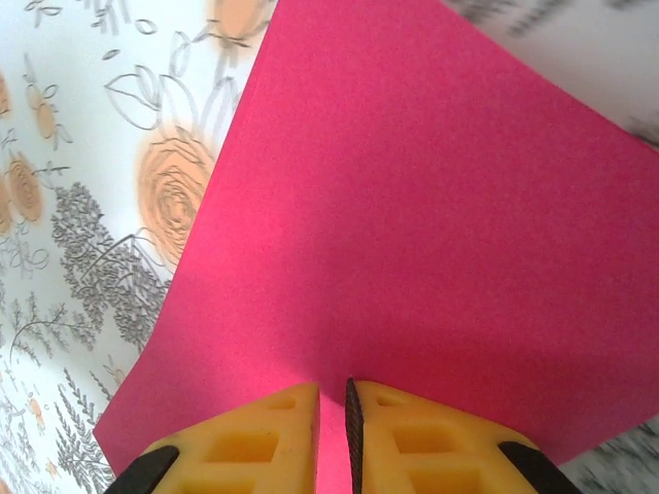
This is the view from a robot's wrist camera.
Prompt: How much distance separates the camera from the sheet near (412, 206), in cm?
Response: 7.2 cm

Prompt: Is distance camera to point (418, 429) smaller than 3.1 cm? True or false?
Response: false

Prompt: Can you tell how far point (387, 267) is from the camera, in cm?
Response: 7.8 cm

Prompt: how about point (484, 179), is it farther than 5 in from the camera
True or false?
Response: false

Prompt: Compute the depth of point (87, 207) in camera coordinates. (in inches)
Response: 5.7 in

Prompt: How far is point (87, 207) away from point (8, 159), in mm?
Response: 63 mm

